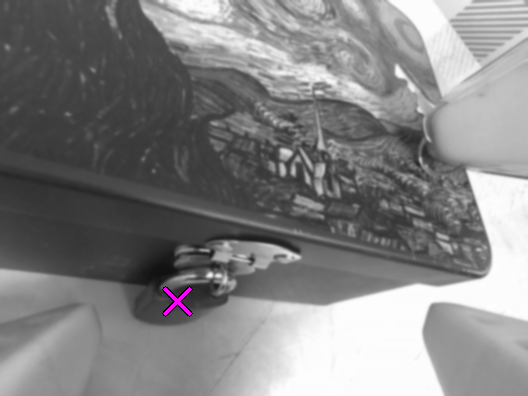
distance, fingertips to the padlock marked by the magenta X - 2.6 centimetres
